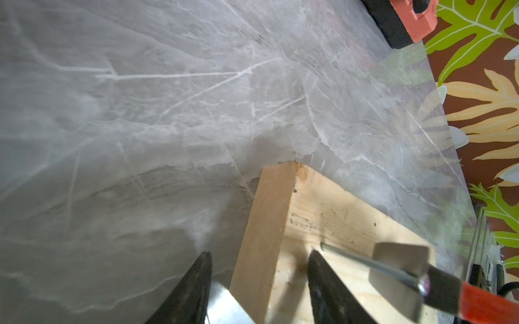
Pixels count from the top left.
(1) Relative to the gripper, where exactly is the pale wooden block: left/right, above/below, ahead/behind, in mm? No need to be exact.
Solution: right: 26 mm, up: 17 mm and forward: 17 mm
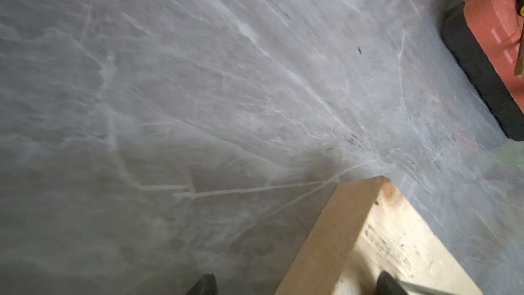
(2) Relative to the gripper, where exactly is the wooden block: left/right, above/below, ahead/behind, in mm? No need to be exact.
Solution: right: 34 mm, up: 14 mm and forward: 14 mm
